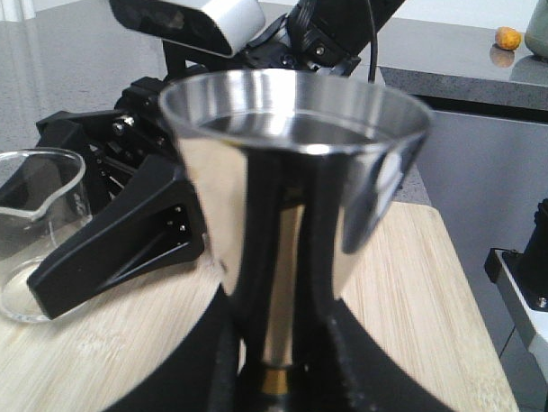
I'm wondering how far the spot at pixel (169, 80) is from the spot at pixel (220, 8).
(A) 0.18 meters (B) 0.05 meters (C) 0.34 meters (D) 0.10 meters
(B)
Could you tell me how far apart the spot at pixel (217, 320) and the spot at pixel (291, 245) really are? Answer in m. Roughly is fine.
0.03 meters
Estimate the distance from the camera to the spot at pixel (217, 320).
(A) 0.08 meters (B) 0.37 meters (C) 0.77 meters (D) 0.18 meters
(A)
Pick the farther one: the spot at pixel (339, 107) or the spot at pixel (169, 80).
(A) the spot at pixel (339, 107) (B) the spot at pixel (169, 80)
(B)
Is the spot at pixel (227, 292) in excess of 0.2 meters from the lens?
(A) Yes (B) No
(B)
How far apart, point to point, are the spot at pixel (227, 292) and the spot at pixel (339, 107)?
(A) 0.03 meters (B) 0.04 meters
(B)
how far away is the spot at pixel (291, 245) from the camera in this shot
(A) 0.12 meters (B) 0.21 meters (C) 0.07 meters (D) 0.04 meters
(C)
